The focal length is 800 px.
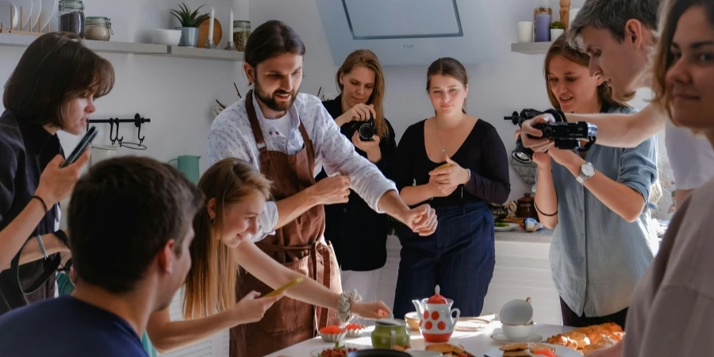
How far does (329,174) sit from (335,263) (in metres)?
0.34

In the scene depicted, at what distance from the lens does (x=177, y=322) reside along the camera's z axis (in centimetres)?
190

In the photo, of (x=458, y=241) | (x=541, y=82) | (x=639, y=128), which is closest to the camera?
(x=639, y=128)

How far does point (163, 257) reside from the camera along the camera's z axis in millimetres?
1188

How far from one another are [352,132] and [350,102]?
0.17m

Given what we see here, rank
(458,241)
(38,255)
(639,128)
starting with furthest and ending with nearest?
(458,241) → (639,128) → (38,255)

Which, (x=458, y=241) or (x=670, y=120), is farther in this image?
(x=458, y=241)

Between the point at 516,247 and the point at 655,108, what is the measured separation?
2762mm

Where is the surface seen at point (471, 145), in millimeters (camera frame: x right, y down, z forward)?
(494, -142, 3434)

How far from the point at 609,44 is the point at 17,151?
143 cm

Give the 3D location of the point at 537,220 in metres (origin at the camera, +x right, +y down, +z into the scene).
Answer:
(0.89, 0.21, 3.94)

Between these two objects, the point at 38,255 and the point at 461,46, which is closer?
the point at 38,255

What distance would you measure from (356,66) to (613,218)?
1.55 m

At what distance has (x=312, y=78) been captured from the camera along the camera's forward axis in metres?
4.78

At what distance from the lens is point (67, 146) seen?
12.1ft

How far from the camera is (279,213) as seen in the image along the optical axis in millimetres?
2371

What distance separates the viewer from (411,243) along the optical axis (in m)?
3.46

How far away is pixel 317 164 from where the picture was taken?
2678 mm

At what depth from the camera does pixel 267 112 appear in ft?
8.29

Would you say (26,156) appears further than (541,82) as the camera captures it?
No

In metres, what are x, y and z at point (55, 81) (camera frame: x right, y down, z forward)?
(-0.72, -0.23, 1.90)

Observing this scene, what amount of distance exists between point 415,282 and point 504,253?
691mm

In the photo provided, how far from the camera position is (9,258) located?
1.68 m
